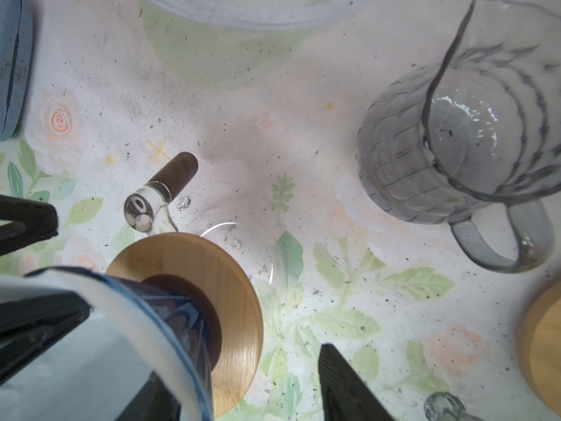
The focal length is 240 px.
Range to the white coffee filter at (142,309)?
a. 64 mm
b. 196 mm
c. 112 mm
a
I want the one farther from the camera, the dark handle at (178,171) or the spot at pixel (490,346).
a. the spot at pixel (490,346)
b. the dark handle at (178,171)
a
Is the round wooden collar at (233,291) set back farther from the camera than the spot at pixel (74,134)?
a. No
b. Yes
a
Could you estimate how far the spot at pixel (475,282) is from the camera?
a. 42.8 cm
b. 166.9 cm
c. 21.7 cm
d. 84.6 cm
c
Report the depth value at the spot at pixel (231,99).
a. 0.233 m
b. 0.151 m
a
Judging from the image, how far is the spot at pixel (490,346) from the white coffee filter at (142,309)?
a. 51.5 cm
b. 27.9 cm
b
